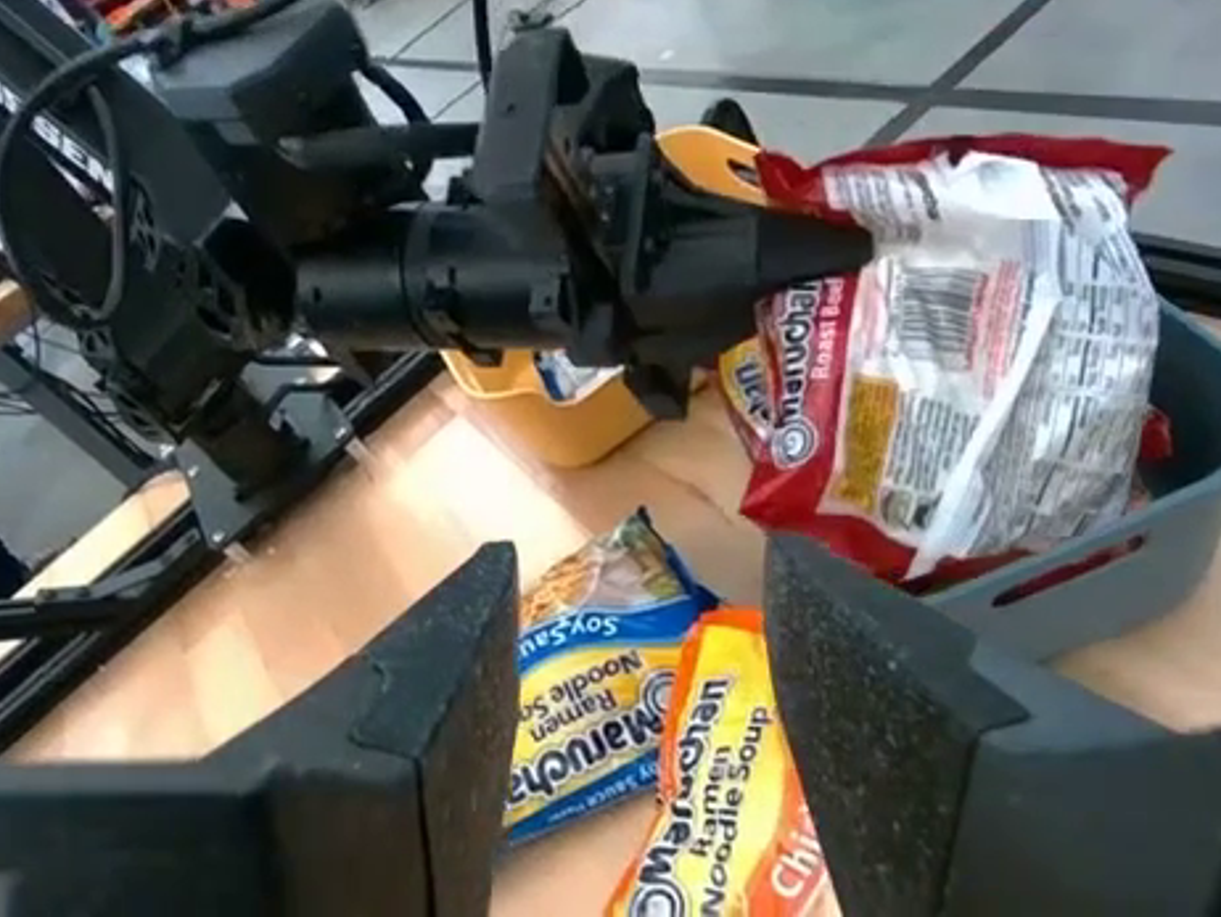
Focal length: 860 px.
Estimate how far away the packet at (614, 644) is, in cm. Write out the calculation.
Physical span ≈ 12.2 cm
Edges: (603, 803), (624, 521)
Apparent span = √((624 − 603)² + (803 − 521)²) = 283 px
Depth = focal length × physical span / apparent span = 860 × 12.2 / 283 = 37.1 cm
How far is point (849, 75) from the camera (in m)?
2.290
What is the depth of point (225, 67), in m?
0.258
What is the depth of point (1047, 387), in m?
0.238
